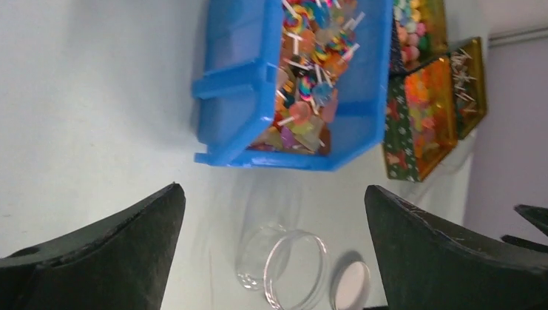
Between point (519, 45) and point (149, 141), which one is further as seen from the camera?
point (519, 45)

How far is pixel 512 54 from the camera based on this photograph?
2.775ft

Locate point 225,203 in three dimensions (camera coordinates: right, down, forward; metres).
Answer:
(-0.050, 0.050, 0.327)

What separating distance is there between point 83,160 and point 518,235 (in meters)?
0.909

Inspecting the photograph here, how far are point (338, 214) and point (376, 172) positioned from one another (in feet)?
0.363

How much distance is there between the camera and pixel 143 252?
10.6 cm

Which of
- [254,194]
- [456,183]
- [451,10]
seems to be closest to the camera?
[254,194]

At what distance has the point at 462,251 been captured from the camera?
71 mm

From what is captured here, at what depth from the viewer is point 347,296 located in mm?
470

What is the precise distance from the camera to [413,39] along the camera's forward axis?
0.528 m

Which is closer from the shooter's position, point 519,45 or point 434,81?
point 434,81

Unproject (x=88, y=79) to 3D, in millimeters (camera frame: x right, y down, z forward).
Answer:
(-142, -57, 241)

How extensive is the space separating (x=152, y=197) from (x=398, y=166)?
455mm

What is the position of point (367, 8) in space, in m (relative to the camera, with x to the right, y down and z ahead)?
(0.095, -0.148, 0.318)

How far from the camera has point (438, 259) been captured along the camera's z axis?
0.080 metres

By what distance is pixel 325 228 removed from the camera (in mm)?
434

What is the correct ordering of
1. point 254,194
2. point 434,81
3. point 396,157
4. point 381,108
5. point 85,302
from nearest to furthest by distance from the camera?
1. point 85,302
2. point 381,108
3. point 254,194
4. point 396,157
5. point 434,81

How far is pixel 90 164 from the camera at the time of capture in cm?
24.5

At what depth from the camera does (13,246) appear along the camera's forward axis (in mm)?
218

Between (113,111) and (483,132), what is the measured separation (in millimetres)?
922

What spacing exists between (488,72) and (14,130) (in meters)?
1.046

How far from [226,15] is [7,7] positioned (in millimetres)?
150

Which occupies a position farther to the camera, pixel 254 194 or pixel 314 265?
pixel 314 265
